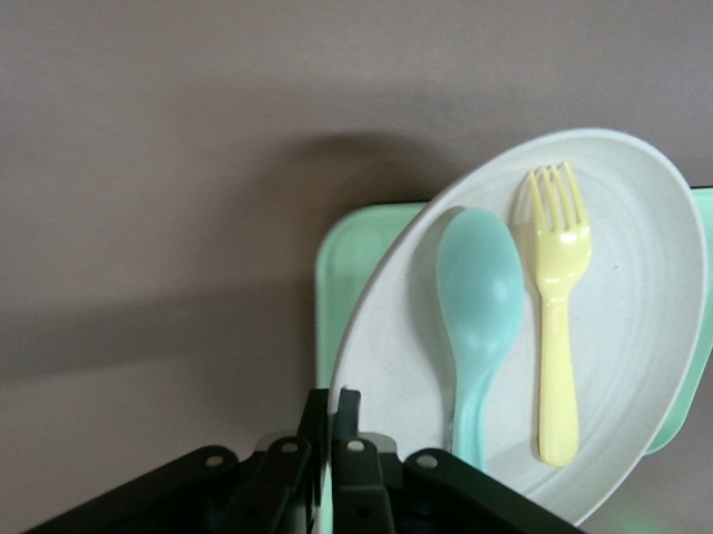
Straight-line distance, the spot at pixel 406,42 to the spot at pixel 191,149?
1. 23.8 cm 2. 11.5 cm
2. 11.5 cm
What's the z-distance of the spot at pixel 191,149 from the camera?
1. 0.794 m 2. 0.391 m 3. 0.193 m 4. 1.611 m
3. 0.193 m
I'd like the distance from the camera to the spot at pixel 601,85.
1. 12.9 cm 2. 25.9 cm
2. 25.9 cm
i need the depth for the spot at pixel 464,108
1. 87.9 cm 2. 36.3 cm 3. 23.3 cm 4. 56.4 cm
3. 23.3 cm
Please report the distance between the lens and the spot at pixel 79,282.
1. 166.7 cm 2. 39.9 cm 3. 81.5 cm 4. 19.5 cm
4. 19.5 cm
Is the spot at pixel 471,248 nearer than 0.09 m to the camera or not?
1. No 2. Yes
1. No
